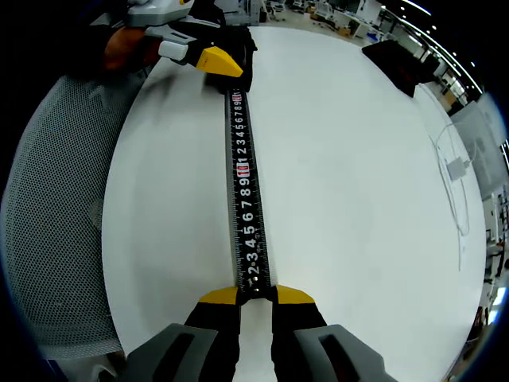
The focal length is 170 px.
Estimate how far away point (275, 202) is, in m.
0.14
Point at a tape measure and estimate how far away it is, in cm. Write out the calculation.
Position in the image: (244, 198)
Endpoints: (228, 195), (259, 191)
Apparent size = √((259 - 228)² + (195 - 191)²) = 31 px
Real size ≈ 2.3 cm
Depth = focal length · real size / apparent size = 170 · 2.3 / 31 = 12.6 cm
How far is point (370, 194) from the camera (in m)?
0.15
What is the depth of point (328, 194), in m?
0.15
